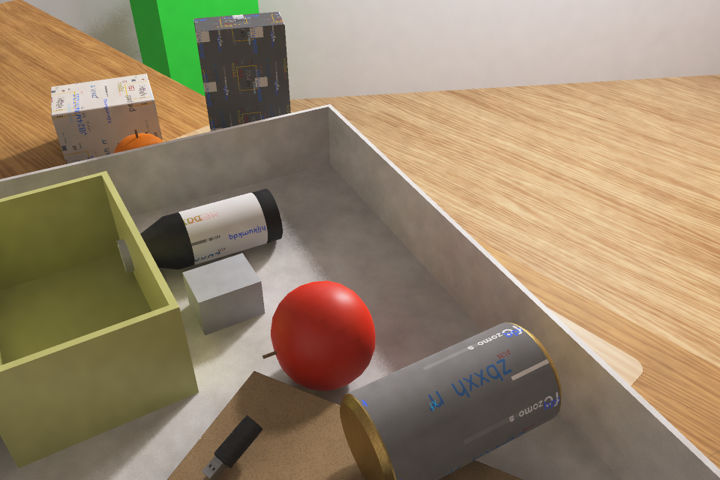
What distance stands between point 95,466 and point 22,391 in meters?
0.07

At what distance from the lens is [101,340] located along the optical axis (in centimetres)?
42.3

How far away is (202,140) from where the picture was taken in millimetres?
664

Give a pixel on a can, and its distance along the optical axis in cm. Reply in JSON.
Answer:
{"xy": [451, 406], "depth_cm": 36.7}

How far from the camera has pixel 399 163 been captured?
2554mm

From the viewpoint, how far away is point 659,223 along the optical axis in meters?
2.25

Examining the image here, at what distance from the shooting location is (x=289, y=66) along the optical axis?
2.89m

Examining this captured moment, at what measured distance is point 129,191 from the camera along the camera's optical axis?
0.66 metres

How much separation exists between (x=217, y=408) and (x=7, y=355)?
182 mm

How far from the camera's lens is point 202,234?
0.58 meters

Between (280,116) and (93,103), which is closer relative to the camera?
(280,116)

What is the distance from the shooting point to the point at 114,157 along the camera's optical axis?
2.069 ft

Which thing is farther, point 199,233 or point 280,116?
point 280,116

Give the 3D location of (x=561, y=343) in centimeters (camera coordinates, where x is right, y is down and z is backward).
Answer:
(14.0, 7.1, -45.5)

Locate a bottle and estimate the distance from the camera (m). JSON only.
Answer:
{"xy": [210, 231], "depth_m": 0.587}

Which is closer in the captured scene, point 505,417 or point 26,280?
point 505,417

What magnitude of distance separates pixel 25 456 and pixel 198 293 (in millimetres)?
164

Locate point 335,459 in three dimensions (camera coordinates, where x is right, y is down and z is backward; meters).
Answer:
(-0.015, 0.138, -0.413)

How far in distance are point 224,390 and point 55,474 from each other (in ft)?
0.41
